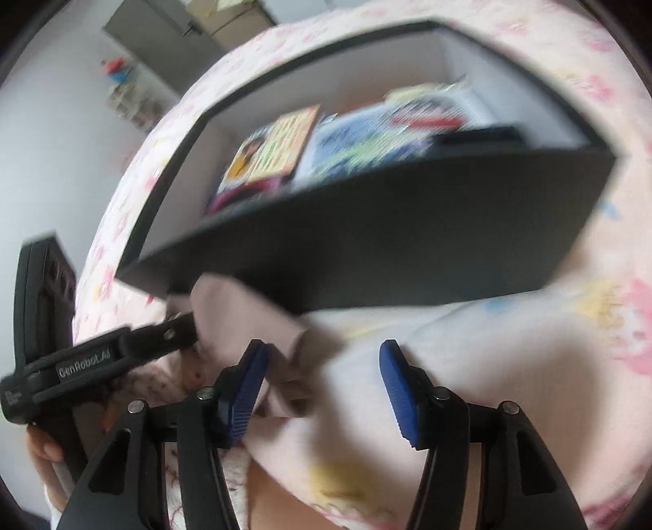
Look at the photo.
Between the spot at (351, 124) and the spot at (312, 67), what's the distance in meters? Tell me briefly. Around 0.100 metres, point to point.
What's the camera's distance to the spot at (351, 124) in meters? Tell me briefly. 0.198 metres from the camera.
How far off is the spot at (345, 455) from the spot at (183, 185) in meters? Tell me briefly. roughly 0.269 metres
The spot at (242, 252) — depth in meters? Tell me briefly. 0.122 metres or so.
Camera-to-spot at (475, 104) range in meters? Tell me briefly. I'd estimate 0.146 metres.
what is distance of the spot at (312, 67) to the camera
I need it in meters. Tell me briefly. Somewhere near 0.204 metres.
